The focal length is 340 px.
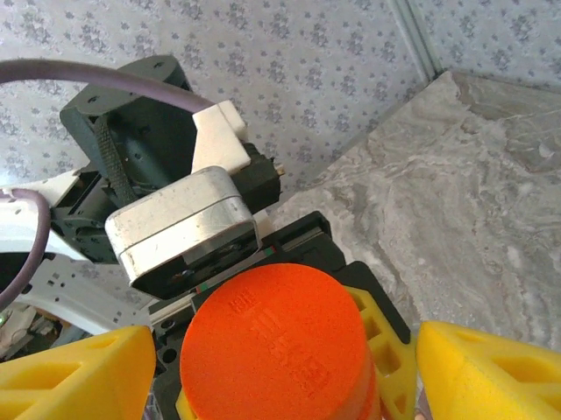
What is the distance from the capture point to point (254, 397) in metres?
0.08

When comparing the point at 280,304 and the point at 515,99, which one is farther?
the point at 515,99

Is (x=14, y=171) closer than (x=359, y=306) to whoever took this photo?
No

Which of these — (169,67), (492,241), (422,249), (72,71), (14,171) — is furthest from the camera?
(14,171)

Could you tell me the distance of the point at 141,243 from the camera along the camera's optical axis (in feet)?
0.32

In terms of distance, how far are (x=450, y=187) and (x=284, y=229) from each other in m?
0.47

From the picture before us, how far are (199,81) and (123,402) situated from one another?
69.8 cm

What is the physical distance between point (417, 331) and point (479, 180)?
0.26 meters

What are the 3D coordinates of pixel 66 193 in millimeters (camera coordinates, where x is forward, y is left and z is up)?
(254, 161, 12)

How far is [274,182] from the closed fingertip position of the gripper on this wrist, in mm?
53

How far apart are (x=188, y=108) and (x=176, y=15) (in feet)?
1.99

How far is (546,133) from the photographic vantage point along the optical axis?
0.50 meters

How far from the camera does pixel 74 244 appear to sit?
0.24 meters

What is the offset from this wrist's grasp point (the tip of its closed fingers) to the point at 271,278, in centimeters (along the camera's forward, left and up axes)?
(0.6, 0.4, 1.6)

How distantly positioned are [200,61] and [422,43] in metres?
0.49

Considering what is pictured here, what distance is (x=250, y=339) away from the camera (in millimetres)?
87

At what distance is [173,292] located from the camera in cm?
12.4

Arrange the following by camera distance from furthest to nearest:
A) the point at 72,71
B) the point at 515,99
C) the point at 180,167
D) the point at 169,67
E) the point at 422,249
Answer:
1. the point at 515,99
2. the point at 422,249
3. the point at 180,167
4. the point at 169,67
5. the point at 72,71

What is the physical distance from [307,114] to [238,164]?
2.320ft

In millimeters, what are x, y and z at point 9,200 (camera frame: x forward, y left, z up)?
(269, 217, 8)

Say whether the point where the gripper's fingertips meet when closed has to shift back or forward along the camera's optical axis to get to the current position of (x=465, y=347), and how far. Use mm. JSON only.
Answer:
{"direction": "back", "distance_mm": 20}

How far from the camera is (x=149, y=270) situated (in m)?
0.10

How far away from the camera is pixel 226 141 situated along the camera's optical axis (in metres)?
0.12

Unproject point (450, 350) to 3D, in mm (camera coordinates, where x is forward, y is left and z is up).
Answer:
(76, -38, -32)

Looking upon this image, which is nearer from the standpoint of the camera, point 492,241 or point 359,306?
point 359,306

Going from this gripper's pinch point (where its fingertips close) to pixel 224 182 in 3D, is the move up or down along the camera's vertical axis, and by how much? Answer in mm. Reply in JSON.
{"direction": "up", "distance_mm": 44}

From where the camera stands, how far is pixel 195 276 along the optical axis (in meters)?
0.12
